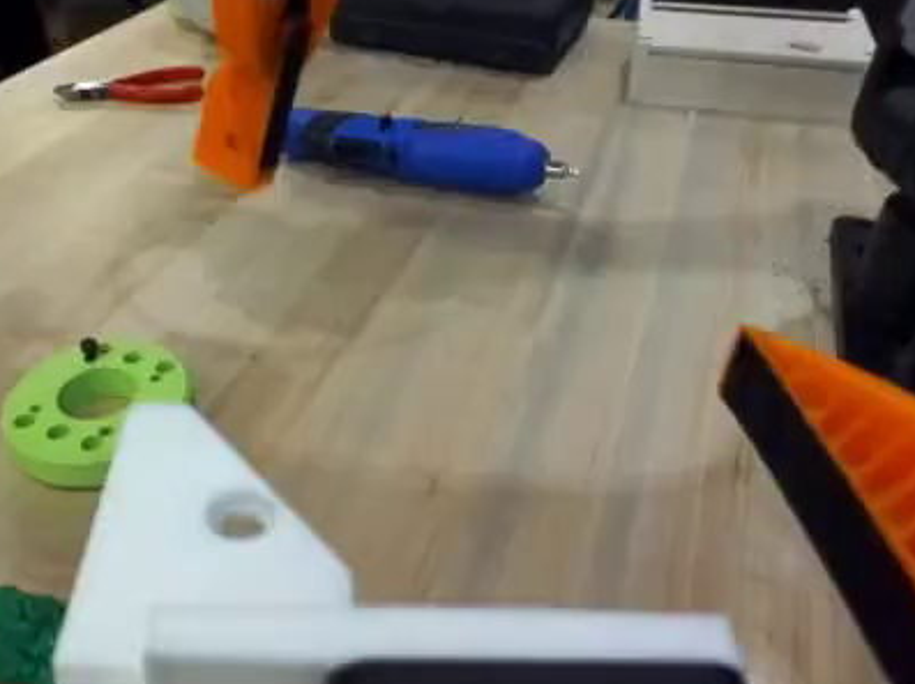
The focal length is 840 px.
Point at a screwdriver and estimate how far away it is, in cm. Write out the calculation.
Pixel: (443, 155)
Opposite edges: (428, 184), (435, 122)
Span in pixels = √((435 − 428)² + (184 − 122)²) = 62 px
Real span ≈ 4.3 cm
Depth = focal length × real span ÷ span in pixels = 840 × 4.3 ÷ 62 = 58.3 cm
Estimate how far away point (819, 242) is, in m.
0.541
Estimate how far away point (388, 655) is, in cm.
10.1
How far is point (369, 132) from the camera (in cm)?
60.0
